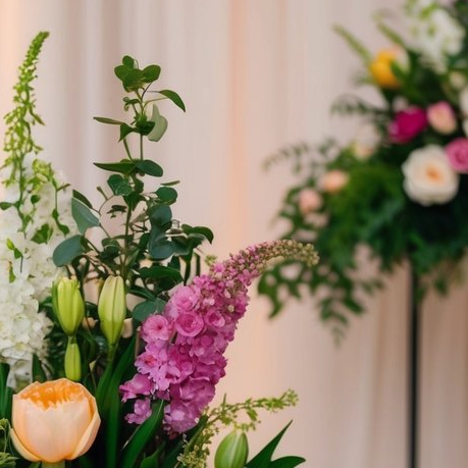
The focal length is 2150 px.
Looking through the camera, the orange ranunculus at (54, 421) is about 1.7 meters away.
